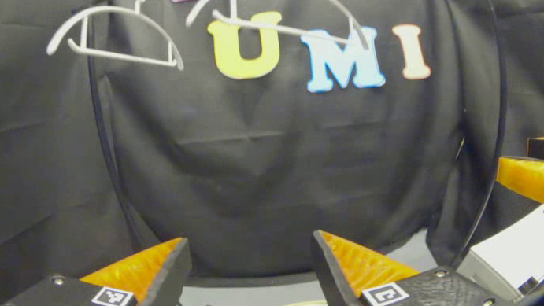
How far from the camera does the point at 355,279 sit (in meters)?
0.113

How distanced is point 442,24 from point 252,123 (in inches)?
43.78

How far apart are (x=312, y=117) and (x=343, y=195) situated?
0.400 metres

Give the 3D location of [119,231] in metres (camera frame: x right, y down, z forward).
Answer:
(-0.649, 0.425, 0.918)

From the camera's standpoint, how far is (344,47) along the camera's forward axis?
0.929 meters

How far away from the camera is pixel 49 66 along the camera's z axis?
0.598 metres

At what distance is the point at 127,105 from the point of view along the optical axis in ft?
3.014

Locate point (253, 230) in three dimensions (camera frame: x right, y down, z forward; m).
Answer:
(-0.071, 0.389, 1.053)

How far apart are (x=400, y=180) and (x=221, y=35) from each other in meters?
1.078

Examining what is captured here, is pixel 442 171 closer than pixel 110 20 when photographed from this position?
No

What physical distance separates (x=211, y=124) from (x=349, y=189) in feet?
2.117

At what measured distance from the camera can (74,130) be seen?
73.9cm

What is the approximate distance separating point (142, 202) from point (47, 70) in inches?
29.27

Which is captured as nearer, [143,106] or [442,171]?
[143,106]

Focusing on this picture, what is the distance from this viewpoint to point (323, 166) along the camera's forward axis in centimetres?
100.5

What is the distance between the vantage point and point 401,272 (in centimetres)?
11.1

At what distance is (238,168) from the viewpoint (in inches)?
38.67

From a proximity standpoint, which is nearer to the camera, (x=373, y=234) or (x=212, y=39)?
(x=212, y=39)

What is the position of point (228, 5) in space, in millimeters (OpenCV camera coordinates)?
(-174, -707, 890)

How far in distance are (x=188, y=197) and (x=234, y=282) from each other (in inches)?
23.64

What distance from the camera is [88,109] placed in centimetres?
81.6
